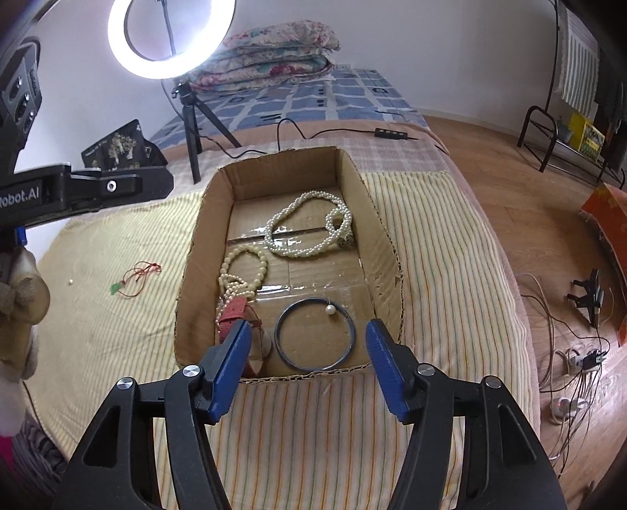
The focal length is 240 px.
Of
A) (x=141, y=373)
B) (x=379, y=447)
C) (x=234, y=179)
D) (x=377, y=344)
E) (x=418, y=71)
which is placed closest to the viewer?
(x=377, y=344)

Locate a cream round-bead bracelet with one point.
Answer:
(245, 265)

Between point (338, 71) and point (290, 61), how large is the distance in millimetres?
394

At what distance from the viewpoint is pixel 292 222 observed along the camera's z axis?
0.290 meters

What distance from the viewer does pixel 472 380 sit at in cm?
16.5

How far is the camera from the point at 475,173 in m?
0.878

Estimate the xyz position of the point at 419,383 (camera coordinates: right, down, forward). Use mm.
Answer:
(37, 40, 67)

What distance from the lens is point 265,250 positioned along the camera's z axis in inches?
10.77

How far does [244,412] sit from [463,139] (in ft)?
5.185

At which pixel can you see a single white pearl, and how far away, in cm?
[330, 309], 21.7 cm

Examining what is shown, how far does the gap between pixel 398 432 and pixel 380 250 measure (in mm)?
159

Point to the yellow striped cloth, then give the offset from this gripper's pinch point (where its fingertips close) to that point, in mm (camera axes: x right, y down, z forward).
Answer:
(117, 325), offset (-250, 48, 105)

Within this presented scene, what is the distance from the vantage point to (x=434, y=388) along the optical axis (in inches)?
2.41

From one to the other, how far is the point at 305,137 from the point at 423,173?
25.2 cm

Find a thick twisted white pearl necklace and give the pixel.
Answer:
[309, 230]

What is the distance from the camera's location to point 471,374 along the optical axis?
169mm

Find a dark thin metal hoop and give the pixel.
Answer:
(315, 334)

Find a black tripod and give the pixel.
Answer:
(170, 37)

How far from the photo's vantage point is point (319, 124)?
0.486 metres

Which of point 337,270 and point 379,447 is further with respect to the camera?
point 337,270

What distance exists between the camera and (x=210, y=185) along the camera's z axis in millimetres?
267

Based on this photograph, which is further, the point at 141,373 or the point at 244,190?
the point at 244,190

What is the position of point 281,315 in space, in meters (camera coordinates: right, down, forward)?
(-0.025, 0.050, 0.218)
